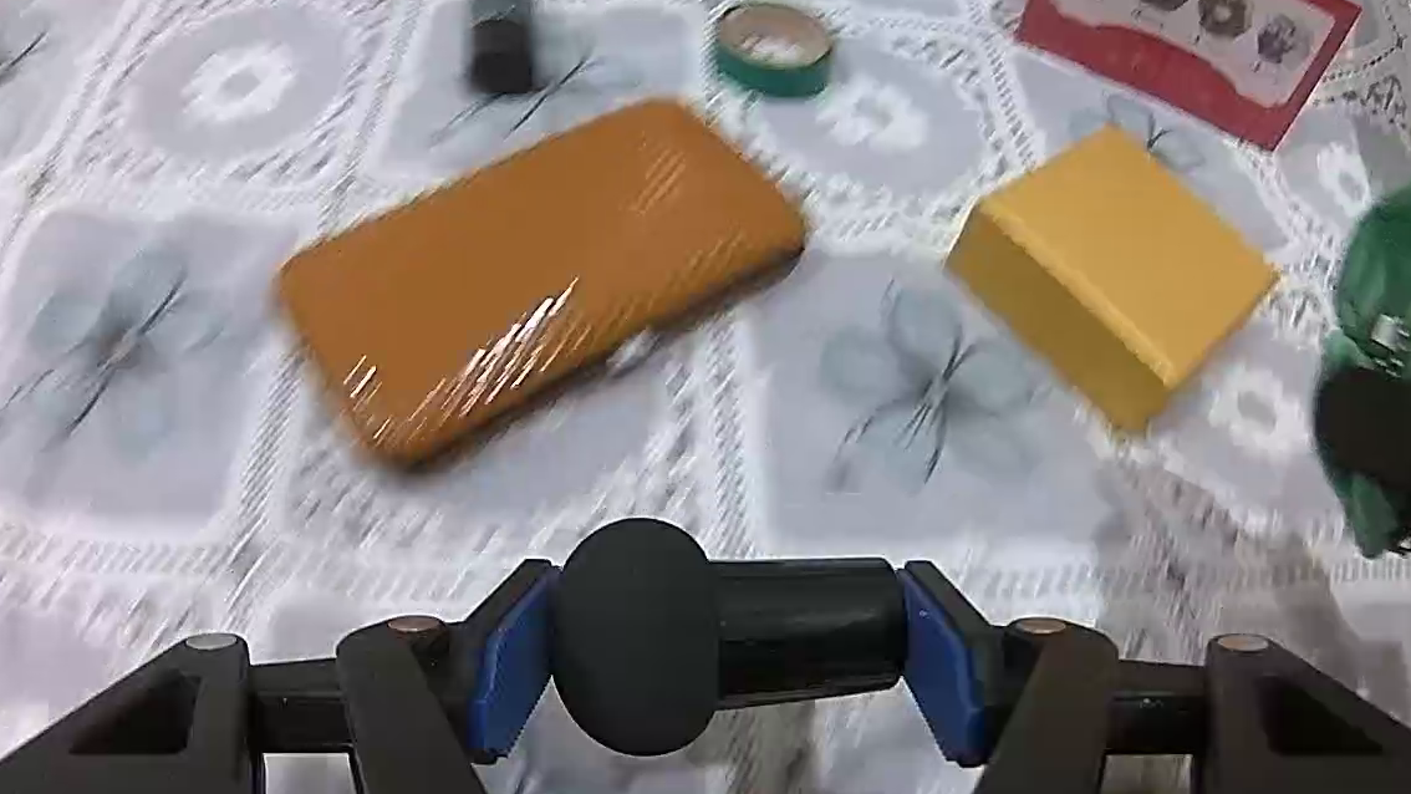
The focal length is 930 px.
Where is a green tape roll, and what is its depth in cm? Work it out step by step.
Location: (777, 49)
Edge pixels: (712, 40), (832, 56)
Span in pixels = sqrt((832 - 712)^2 + (56 - 40)^2) = 121 px
True span ≈ 4.7 cm
Depth = focal length * true span / span in pixels = 930 * 4.7 / 121 = 36.1 cm
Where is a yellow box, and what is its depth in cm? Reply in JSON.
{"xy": [1112, 270], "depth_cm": 26.8}
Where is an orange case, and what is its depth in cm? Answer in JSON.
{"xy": [540, 283], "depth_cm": 25.2}
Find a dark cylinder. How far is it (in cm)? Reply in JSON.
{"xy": [503, 21], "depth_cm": 31.6}
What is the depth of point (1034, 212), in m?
0.278
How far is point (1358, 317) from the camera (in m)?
0.152
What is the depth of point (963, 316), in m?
0.291
